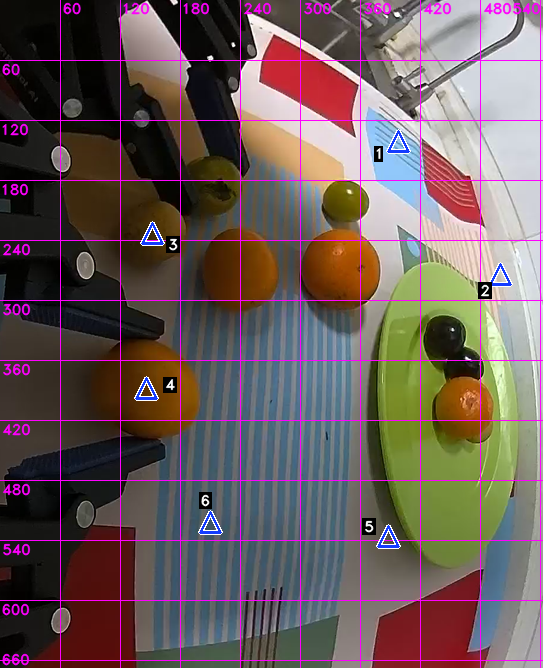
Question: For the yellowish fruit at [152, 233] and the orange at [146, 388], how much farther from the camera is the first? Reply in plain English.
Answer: Looks like 26 millimetres.

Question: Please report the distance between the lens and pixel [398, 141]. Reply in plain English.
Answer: That's 318 millimetres.

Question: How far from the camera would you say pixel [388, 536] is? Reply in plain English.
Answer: That's 179 millimetres.

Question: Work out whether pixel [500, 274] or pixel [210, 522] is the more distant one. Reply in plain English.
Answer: Pixel [500, 274] is the farther one.

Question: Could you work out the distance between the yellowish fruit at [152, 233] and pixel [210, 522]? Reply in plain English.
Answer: Around 113 millimetres.

